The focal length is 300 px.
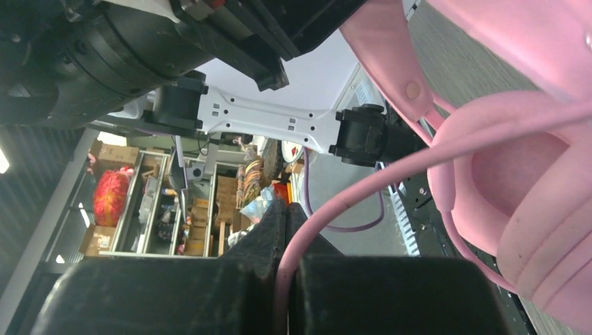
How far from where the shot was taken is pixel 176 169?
67.9cm

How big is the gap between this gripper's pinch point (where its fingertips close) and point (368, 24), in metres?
0.121

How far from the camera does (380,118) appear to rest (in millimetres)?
432

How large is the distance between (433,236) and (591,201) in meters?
0.345

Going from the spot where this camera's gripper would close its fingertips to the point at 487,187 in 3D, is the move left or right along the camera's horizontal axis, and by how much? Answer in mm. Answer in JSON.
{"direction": "right", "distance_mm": 110}

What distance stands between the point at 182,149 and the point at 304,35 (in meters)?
0.664

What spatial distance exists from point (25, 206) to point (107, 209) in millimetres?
752

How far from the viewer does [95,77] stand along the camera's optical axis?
0.130 m

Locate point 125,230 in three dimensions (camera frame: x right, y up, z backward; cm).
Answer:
(-194.5, -69.2, -349.4)

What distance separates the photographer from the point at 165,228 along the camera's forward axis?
362.9 centimetres

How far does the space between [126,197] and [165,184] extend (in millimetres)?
467

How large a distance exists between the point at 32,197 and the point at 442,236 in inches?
164.49

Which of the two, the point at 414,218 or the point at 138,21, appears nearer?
the point at 138,21

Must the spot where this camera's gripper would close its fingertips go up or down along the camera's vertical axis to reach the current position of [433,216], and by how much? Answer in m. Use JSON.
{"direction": "down", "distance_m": 0.047}

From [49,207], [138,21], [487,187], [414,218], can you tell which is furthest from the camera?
[49,207]

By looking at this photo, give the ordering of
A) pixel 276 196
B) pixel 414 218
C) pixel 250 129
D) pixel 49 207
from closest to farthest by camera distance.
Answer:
pixel 250 129 → pixel 414 218 → pixel 276 196 → pixel 49 207

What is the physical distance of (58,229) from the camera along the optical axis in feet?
11.222

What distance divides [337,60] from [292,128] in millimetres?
368

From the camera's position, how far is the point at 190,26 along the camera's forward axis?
0.105 metres

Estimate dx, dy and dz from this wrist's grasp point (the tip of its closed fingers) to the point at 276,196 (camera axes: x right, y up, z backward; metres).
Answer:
(-0.152, -0.233, -2.868)

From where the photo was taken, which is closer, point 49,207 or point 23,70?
point 23,70

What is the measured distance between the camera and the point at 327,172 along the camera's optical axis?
2.663 feet

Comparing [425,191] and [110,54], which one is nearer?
[110,54]

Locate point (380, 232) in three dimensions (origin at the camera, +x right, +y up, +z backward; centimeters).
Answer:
(16.0, -11.1, -54.5)

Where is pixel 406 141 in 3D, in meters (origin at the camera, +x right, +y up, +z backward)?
(0.176, 0.046, -0.463)

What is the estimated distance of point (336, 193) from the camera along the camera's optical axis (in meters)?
0.744

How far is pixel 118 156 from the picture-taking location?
3.864 m
